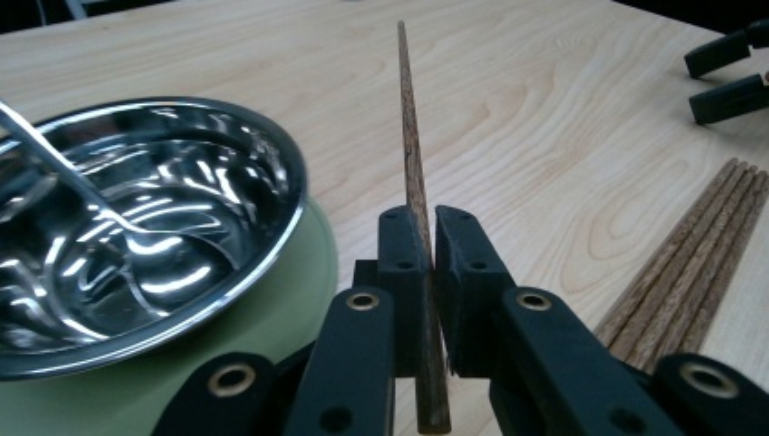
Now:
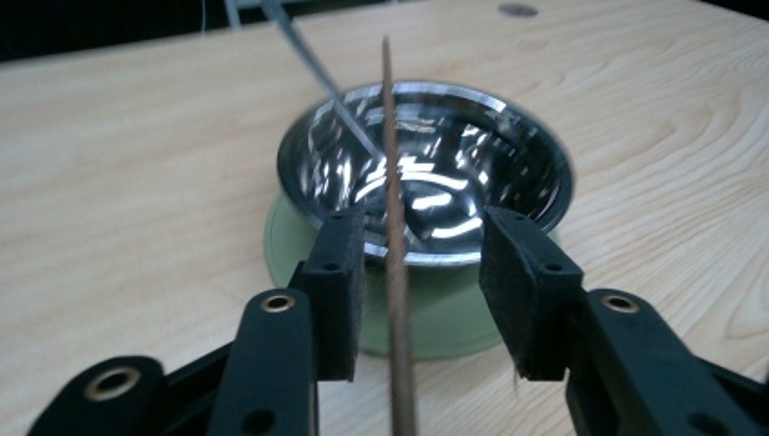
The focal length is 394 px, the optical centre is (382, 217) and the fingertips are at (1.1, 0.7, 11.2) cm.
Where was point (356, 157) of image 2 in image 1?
[68, 218]
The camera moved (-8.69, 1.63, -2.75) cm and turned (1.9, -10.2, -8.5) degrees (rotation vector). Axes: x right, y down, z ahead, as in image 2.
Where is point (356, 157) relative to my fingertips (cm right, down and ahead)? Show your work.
Same point in image 1: (68, 218)
Lens distortion: small
With the camera's turn undone = (68, 218) rotated by (-1.9, 10.2, 8.5) degrees = (171, 194)
Parallax in x = 171 - 356 = -185 px
Pixels from centre = 171 - 382 = -211 px
Depth = (focal length * move right - pixels from centre * move ahead) / parallax = (394 * (-8.69) - (-211) * (-2.75)) / (-185) = (-3423.86 - 580.25) / (-185) = -4004.11 / (-185) = 21.6 cm
Right of the camera = (x - centre x) * depth / focal length = (356 - 382) * 21.6 / 394 = -1.4 cm
Down from the camera = (y - centre y) * depth / focal length = (157 - 217) * 21.6 / 394 = -3.3 cm
From the fingertips = (right, down, depth) - fingertips = (-1.4, -3.3, 21.6) - (1.1, 0.7, 11.2) = (-2.5, -4.0, 10.4) cm
If I closed now, would that point be between the fingertips? no
